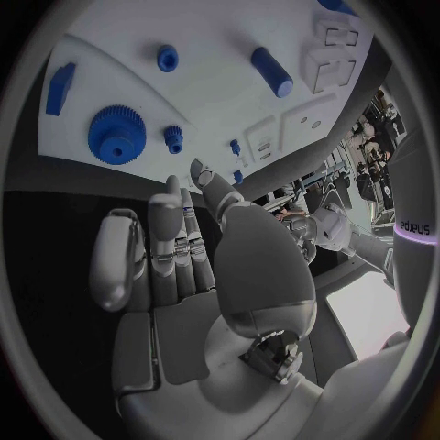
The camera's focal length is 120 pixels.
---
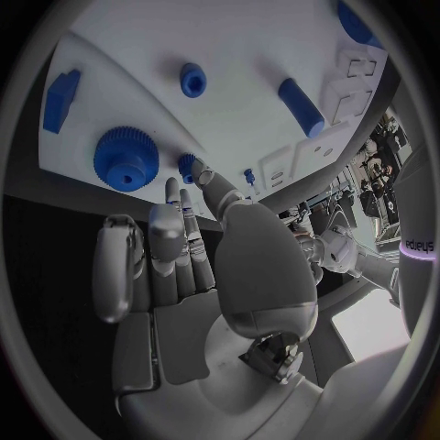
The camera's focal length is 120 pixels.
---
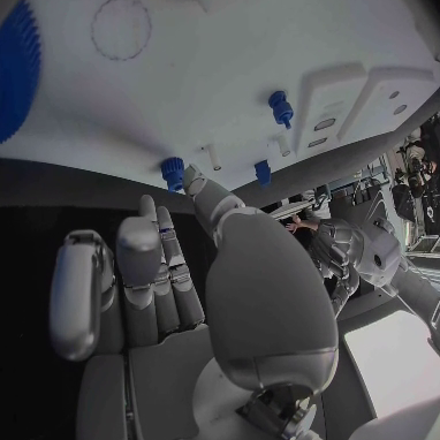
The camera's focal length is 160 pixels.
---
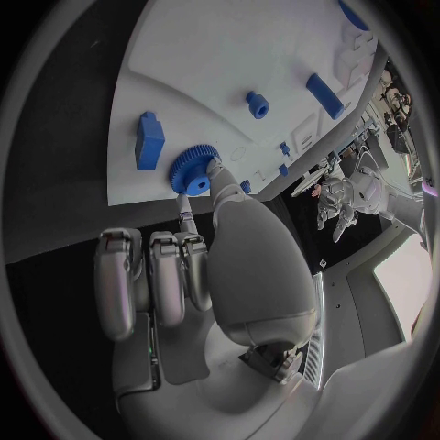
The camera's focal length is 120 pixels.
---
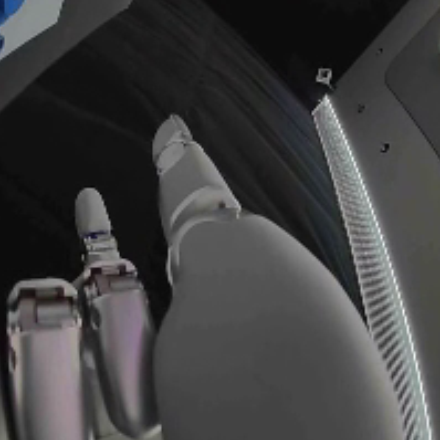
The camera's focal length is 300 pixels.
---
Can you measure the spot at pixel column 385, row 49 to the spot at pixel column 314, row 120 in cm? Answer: 90.7
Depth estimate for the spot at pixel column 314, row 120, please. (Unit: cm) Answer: 297.6
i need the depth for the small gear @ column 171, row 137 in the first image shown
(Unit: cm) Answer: 11.6
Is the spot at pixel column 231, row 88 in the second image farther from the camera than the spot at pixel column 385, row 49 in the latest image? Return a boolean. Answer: false
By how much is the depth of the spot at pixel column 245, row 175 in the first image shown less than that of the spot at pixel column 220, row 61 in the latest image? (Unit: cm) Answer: 172.7
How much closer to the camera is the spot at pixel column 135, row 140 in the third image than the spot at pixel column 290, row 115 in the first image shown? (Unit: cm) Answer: 4.9
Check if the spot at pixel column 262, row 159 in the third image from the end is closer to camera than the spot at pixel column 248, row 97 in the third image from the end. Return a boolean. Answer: false
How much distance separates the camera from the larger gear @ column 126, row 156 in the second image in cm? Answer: 7.4
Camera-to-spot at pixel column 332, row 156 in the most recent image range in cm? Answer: 253.1
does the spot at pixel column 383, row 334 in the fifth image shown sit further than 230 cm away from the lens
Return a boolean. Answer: false
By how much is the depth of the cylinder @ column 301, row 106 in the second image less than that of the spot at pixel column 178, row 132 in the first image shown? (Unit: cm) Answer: 6.2
